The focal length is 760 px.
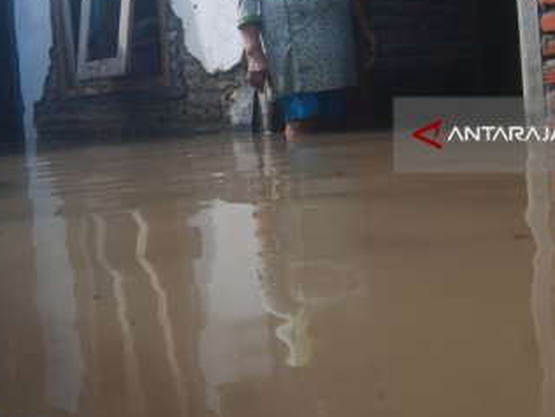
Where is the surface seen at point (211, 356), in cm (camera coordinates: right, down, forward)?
(-8, 17, 88)

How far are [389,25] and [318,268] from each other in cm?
372

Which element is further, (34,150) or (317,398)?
(34,150)

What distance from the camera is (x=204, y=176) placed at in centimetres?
246

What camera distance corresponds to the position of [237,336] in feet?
3.05

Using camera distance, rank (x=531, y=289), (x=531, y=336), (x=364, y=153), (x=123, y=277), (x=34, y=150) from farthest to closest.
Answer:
(x=34, y=150), (x=364, y=153), (x=123, y=277), (x=531, y=289), (x=531, y=336)

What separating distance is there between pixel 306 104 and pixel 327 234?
2.15 m

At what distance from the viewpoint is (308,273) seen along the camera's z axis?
3.91 ft

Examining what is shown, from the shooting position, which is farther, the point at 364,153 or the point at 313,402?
the point at 364,153

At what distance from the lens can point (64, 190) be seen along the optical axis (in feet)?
8.09

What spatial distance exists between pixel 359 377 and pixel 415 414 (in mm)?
94

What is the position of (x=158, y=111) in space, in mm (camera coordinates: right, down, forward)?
(-834, -678, 5234)

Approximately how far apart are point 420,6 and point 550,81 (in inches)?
78.1

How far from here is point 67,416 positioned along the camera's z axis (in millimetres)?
746

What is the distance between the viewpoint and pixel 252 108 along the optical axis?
4.42m

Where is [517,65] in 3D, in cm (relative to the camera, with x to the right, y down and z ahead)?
(172, -104, 571)

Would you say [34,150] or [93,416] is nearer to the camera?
[93,416]

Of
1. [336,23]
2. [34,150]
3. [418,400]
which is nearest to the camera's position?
[418,400]

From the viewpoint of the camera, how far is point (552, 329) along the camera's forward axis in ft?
2.91

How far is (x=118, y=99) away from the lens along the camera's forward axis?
565 centimetres

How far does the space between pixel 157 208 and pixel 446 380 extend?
4.06ft

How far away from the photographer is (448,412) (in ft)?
2.32

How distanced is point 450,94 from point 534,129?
2.19 metres
